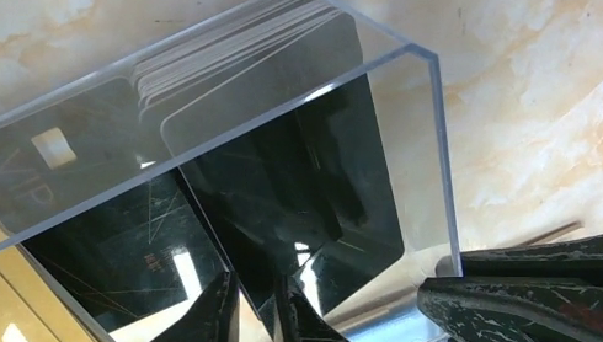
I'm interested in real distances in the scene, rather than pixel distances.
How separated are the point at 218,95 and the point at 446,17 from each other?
8.4 centimetres

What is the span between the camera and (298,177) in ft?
0.482

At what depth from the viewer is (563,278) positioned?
0.120 m

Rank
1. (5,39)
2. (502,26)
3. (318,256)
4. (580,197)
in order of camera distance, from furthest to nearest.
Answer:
(580,197)
(502,26)
(318,256)
(5,39)

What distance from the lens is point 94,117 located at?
13.6 cm

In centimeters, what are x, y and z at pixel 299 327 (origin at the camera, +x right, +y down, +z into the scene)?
(-0.1, 3.0, 9.9)

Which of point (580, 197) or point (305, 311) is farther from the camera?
point (580, 197)

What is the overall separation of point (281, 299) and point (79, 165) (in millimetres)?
59

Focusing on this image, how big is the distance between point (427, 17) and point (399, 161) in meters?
0.052

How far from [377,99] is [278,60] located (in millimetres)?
55

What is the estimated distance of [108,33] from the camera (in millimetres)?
141

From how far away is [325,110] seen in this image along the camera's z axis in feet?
0.469

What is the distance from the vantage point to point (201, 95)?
0.441 ft

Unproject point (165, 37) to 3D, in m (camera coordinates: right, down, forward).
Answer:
(-0.038, -0.037, 0.147)

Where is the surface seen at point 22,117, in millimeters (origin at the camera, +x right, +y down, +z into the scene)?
(-77, -15, 141)

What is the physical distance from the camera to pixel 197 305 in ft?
0.365

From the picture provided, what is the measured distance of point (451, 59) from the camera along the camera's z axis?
0.606ft

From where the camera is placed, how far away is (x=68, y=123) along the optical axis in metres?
0.137

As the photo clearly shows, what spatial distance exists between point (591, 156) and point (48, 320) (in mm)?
220

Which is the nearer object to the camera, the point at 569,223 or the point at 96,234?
the point at 96,234

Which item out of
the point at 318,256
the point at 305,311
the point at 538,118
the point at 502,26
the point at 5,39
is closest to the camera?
the point at 305,311

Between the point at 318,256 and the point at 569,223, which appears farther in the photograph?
the point at 569,223

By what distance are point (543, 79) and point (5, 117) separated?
0.592ft
